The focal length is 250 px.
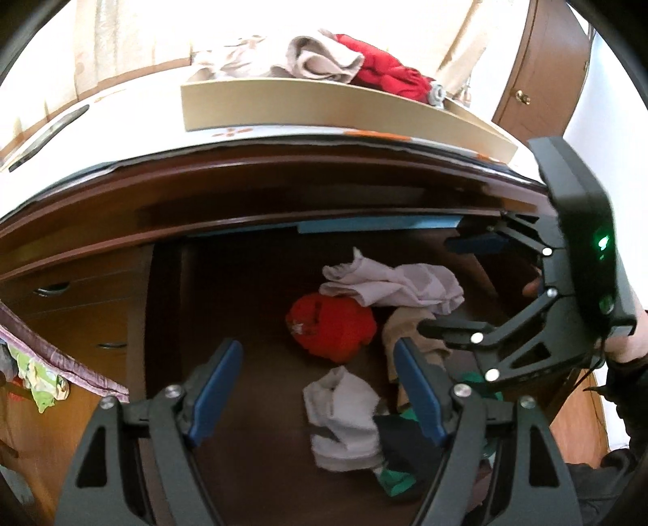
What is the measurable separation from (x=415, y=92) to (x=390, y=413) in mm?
331

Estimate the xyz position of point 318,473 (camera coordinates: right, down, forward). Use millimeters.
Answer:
(1, 149, 144)

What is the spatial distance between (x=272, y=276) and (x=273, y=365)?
90 millimetres

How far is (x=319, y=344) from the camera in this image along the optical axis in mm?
187

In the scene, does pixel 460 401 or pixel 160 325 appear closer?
pixel 460 401

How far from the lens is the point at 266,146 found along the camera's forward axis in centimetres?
10.9

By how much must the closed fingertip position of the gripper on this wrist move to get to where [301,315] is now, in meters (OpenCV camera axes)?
(-0.012, -0.004, 0.065)

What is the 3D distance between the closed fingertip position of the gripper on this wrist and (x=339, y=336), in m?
0.060

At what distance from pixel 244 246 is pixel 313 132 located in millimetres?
171

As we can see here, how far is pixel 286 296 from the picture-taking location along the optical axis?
9.13 inches

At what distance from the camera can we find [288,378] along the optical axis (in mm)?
187

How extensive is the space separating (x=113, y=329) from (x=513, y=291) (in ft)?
1.802

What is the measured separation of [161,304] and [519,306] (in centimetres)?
39.9

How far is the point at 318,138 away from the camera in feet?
0.384

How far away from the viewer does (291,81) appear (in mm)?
103

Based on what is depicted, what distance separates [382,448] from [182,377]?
0.521 ft

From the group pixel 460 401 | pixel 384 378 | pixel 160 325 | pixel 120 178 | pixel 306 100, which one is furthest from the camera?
pixel 384 378

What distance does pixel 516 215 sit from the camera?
15.9 centimetres

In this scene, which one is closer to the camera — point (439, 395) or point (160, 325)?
point (439, 395)

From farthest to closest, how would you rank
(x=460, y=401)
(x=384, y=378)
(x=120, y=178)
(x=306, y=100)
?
(x=384, y=378)
(x=306, y=100)
(x=120, y=178)
(x=460, y=401)

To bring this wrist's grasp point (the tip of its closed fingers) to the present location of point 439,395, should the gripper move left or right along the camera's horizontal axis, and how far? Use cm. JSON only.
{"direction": "right", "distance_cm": 4.2}

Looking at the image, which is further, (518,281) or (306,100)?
(518,281)

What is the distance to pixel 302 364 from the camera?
196 millimetres

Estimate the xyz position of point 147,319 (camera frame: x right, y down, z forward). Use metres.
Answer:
(-0.101, 0.025, 0.121)

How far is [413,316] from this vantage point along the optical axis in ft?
0.663

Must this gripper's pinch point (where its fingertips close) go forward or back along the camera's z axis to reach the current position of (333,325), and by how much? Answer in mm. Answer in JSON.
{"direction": "forward", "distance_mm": 59}

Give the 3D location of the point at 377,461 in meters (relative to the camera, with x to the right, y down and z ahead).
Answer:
(0.041, 0.127, 0.131)
